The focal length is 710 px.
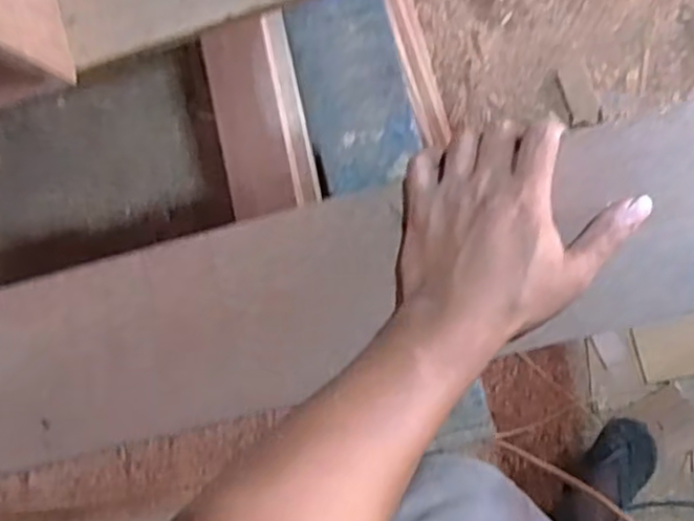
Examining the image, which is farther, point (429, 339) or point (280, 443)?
point (429, 339)

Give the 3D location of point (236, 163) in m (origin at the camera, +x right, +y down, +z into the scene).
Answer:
(-0.167, -0.150, 1.203)

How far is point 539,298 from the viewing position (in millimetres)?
414

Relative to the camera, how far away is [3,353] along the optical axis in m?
0.55

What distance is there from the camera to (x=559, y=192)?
450 millimetres

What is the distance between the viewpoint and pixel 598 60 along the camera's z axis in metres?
1.22

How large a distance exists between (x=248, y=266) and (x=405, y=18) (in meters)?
0.89

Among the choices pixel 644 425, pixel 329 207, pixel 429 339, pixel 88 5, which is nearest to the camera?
pixel 429 339

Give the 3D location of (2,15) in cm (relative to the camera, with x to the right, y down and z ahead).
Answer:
(-22.4, -16.0, 53.7)

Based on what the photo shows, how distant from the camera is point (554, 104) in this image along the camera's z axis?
1.24m

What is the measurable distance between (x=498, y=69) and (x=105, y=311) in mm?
941

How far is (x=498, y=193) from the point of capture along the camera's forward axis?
1.410ft

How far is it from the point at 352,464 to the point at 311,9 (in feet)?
1.20

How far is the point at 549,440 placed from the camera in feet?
4.00

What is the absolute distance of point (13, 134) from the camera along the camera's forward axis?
149.5cm

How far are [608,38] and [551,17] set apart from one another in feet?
0.35

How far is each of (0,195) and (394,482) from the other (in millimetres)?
1324

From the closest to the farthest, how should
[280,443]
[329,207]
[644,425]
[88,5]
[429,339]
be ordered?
[280,443], [429,339], [329,207], [88,5], [644,425]

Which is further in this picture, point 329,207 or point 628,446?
point 628,446

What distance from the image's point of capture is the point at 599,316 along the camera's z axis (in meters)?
0.45

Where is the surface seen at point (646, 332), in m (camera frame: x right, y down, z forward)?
(0.521, 0.125, 1.157)

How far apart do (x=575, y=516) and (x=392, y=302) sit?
2.869 ft
